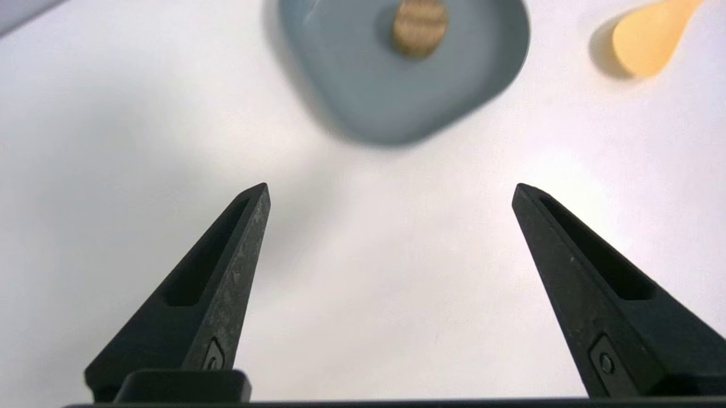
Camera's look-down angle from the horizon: 88 deg
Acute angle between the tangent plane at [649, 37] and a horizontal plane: 1 deg
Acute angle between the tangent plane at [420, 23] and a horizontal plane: 4 deg
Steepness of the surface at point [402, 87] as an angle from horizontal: 1 deg
